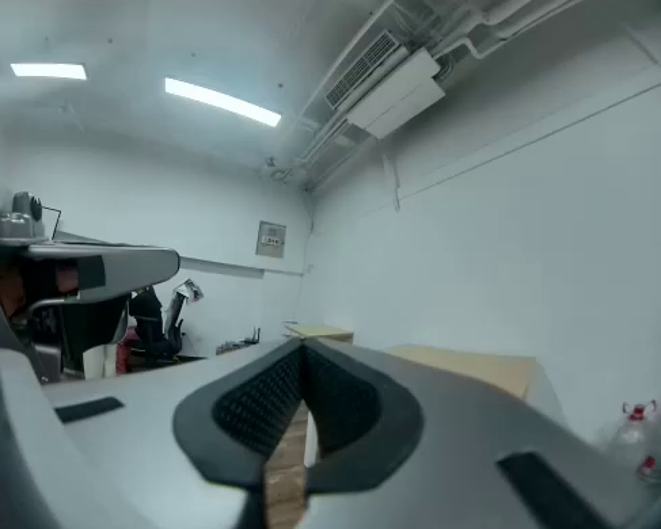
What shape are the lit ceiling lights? Long, narrow rectangles
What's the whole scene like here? This is a plain room with white walls, bright ceiling lights and exposed pipes near a ceiling-mounted unit. A pale surface and a dark gripper fill the foreground, while equipment and a dark chair-like object sit off to the left. A clear bottle with a red top is at the right edge.
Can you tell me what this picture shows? It shows a white-walled indoor room seen through a wide-angle camera, with a dark gripper in the foreground and an air-conditioning unit and pipes overhead.
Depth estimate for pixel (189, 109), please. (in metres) The depth is 1.69 metres.
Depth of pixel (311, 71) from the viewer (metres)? About 1.54 metres from the camera.
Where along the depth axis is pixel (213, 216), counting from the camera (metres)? The camera is 2.43 metres from pixel (213, 216).
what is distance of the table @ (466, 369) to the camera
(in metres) That's 0.95 metres.
